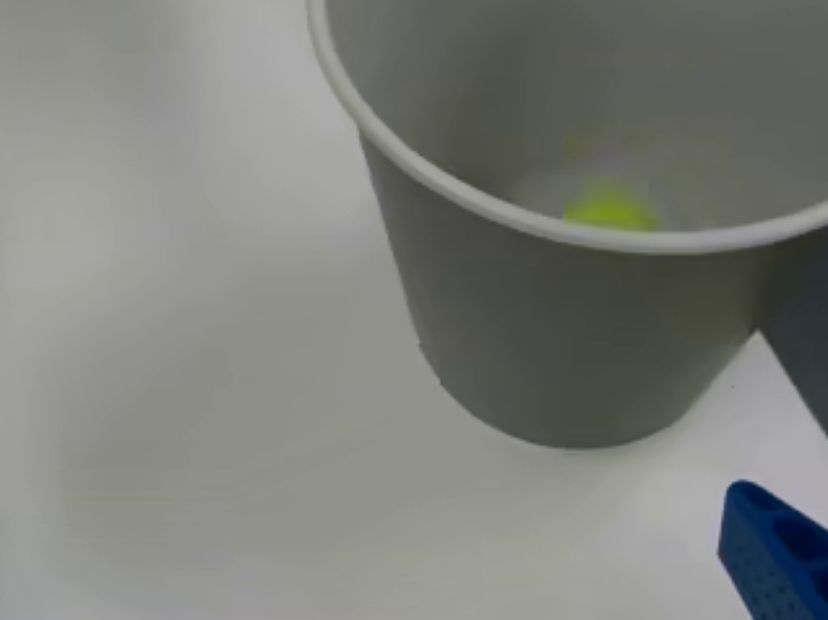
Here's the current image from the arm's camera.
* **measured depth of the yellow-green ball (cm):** 53.6
